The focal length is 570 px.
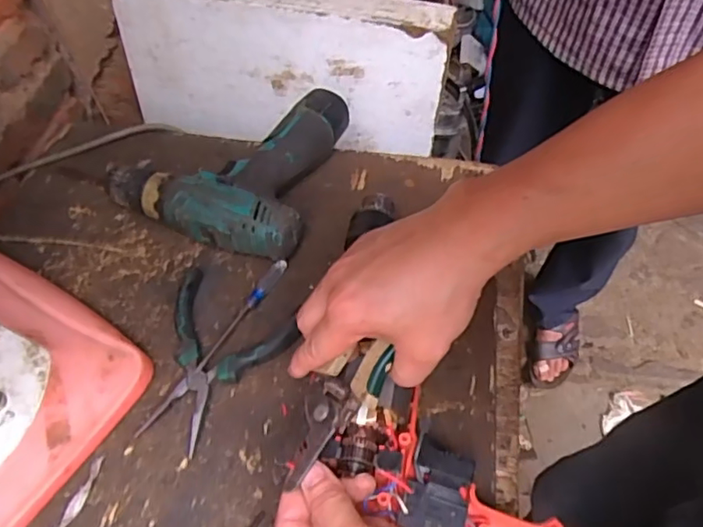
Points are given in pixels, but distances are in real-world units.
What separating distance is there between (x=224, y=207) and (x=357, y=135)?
0.235 metres

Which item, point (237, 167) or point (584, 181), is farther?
point (237, 167)

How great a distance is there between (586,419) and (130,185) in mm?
1169

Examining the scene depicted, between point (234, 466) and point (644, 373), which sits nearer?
point (234, 466)

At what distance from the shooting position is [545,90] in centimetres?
78.2

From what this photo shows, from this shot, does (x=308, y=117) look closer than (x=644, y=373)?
Yes

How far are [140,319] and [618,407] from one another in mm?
1198

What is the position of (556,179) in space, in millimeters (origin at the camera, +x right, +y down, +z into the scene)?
(110, -45, 307)

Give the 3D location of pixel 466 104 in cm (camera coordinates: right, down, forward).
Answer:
(25.7, -35.4, 127.9)

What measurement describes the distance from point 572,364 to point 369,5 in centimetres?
99.5

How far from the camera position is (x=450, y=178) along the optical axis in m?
0.581

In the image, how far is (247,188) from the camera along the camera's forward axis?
0.513 m

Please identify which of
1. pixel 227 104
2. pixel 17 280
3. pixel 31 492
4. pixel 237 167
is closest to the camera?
pixel 31 492

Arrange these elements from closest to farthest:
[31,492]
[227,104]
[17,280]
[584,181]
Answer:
[584,181], [31,492], [17,280], [227,104]

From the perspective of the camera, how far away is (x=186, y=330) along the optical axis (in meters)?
0.463

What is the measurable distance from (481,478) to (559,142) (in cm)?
24.8

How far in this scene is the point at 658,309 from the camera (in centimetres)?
140.4

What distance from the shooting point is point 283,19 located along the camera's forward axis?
22.72 inches

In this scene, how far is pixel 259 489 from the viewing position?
40.7 centimetres

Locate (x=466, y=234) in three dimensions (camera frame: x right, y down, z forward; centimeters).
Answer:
(6.2, -1.6, 30.9)

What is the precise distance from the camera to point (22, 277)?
1.564ft

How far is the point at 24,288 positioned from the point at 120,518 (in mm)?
200

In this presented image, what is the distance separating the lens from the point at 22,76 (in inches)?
28.57
